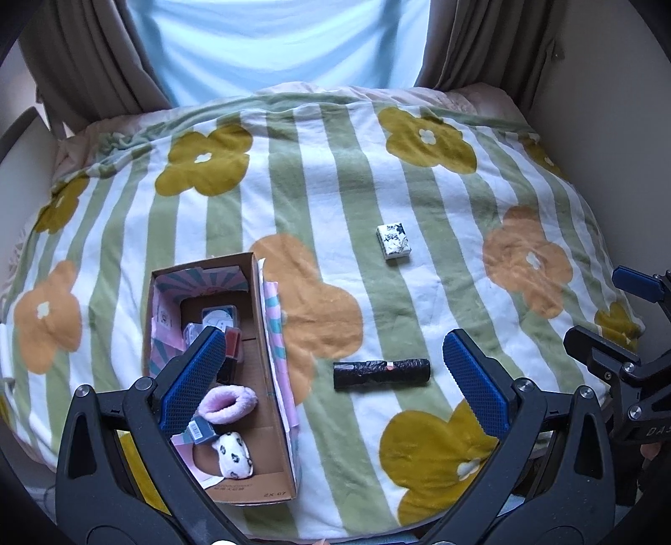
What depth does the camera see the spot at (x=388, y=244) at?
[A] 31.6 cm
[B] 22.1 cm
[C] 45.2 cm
C
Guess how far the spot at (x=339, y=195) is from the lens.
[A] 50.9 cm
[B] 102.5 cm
A
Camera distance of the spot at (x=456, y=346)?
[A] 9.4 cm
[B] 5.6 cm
A
